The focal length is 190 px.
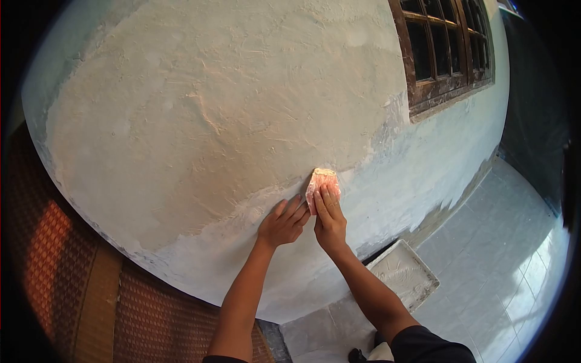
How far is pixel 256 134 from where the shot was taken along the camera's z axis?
12.53 inches

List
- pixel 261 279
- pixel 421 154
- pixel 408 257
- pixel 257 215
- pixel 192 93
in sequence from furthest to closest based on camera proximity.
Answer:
pixel 408 257, pixel 421 154, pixel 257 215, pixel 261 279, pixel 192 93

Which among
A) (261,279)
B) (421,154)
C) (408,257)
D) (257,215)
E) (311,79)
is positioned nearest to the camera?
(311,79)

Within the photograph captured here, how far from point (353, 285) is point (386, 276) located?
0.602 metres

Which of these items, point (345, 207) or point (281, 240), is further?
point (345, 207)

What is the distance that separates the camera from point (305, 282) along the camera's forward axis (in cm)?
76.6

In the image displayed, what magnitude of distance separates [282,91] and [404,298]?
965mm

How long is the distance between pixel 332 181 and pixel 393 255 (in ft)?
2.372

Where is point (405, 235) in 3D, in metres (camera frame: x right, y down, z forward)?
(0.663, 0.286, 0.890)

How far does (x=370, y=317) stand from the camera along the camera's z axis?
0.990ft

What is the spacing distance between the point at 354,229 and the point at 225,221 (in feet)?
1.440

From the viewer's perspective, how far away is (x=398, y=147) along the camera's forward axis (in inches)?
17.73

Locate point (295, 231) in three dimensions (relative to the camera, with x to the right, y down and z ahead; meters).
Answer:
(0.014, 0.111, 0.445)

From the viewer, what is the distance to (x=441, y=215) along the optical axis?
1001mm

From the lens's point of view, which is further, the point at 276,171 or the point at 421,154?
the point at 421,154

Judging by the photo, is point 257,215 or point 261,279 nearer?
point 261,279

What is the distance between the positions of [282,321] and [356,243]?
94.2 cm

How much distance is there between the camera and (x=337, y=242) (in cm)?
37.3

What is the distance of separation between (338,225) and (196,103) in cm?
34.9

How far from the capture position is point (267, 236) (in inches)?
16.98

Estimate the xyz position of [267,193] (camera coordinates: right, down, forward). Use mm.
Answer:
(-49, 17, 407)

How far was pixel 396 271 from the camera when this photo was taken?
2.511ft

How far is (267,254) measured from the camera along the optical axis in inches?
16.04
